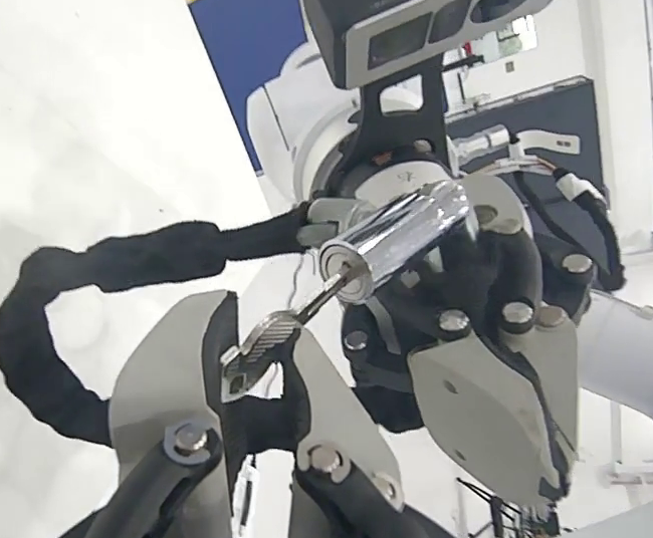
The point at column 359, row 145 — depth? Use centimetres. Leave out the unit.
Answer:
22.0
From where this photo was taken, how far away is the point at column 5, row 235? Use centimetres. Leave out the unit.
Answer:
31.8
Depth check: which is nearer the camera, the small silver key @ column 269, row 343 or the point at column 426, row 305?
Answer:
small silver key @ column 269, row 343
How distant is the small silver key @ column 269, row 343 from the point at column 93, row 296? Use centimetres. Leave out the unit.
Answer:
31.9
